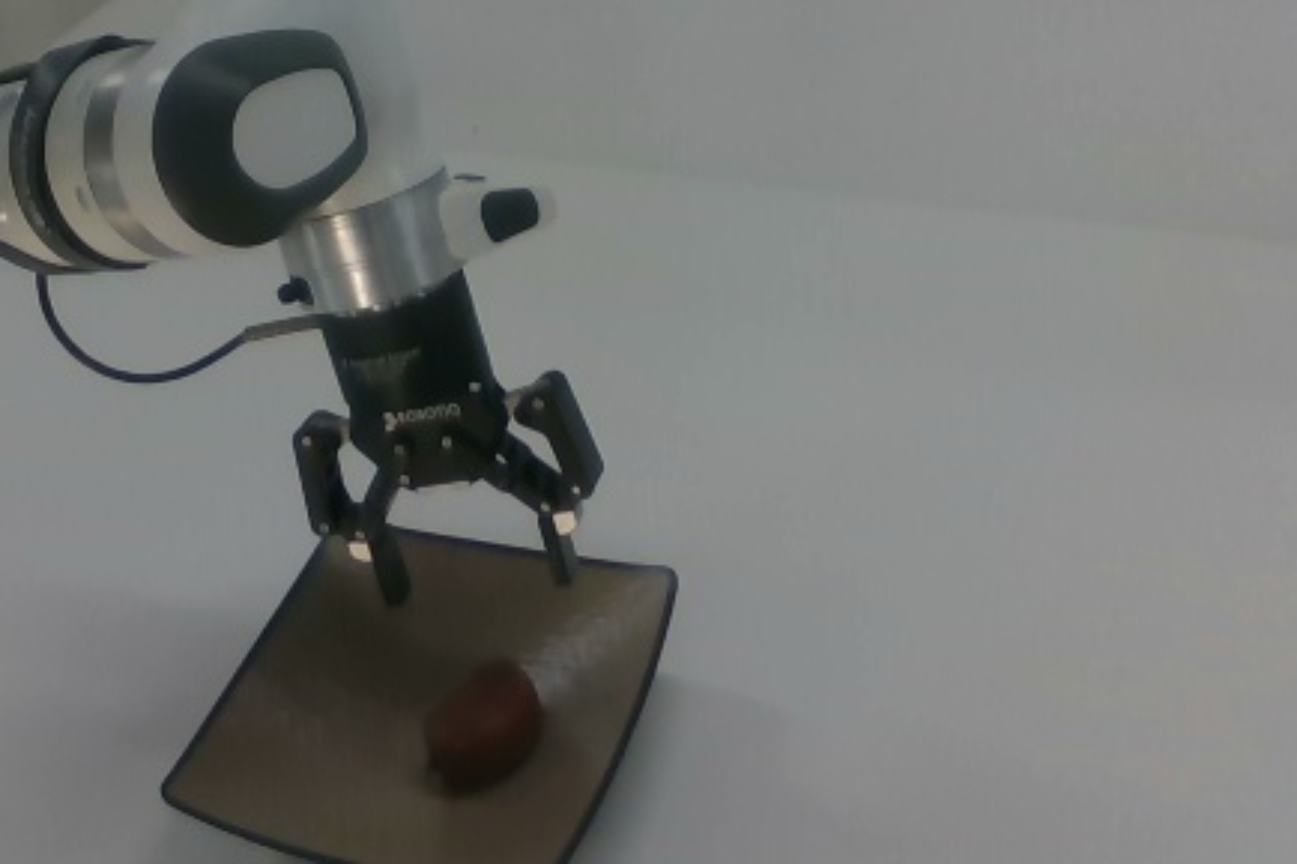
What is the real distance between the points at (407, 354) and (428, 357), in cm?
1.0
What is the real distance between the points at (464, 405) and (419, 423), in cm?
2.6
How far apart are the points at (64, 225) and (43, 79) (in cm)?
6.6
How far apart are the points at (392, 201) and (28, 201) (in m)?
0.162
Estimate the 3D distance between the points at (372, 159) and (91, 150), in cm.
13.1
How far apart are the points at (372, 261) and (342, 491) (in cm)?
16.0
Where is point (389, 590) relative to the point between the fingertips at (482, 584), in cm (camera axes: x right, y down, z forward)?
-4.7, 0.4, 0.5
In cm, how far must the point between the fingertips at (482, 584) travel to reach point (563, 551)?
5.2
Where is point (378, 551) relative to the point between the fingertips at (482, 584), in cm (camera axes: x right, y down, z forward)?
-5.3, -1.7, -0.1
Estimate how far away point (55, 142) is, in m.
0.771
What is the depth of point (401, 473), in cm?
89.4
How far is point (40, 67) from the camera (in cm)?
81.5
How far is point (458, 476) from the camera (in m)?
0.885
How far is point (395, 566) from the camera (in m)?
0.928
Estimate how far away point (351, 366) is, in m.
0.856
